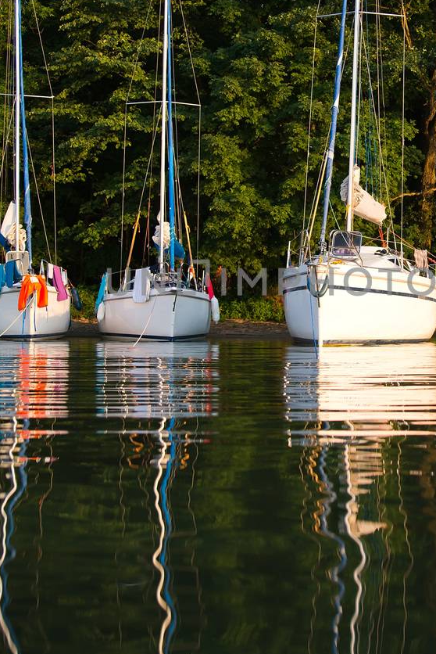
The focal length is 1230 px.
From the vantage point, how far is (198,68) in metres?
35.2

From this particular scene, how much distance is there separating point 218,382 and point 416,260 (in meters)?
11.0

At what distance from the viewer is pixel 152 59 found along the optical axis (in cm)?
3739

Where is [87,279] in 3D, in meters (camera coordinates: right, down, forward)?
(-4.22, -1.54, 40.09)

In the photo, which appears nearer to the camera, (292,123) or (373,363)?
(373,363)

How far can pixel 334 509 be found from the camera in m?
5.54

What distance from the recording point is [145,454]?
7630 mm

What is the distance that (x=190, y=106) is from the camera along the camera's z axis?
34.3m

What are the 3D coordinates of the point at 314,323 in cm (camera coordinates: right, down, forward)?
(176, -6, 2245)

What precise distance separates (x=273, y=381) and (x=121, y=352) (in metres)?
8.74

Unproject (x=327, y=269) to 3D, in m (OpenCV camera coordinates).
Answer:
(1.99, -1.04, 22.23)

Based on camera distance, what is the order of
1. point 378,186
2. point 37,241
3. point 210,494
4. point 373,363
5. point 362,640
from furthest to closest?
point 37,241 → point 378,186 → point 373,363 → point 210,494 → point 362,640

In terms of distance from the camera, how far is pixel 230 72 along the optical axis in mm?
34304

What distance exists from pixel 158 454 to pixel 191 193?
28151 millimetres

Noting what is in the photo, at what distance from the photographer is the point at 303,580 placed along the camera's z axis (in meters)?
4.20

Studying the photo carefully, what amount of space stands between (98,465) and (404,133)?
91.0ft

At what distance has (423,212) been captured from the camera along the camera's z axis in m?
36.6

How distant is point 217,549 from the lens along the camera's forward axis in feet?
15.5

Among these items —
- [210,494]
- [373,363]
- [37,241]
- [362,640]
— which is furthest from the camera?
[37,241]

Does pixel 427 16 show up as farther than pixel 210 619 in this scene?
Yes

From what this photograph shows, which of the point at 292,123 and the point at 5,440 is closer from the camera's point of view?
the point at 5,440

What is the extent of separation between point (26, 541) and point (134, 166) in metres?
30.7

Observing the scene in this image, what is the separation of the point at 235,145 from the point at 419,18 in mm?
6938
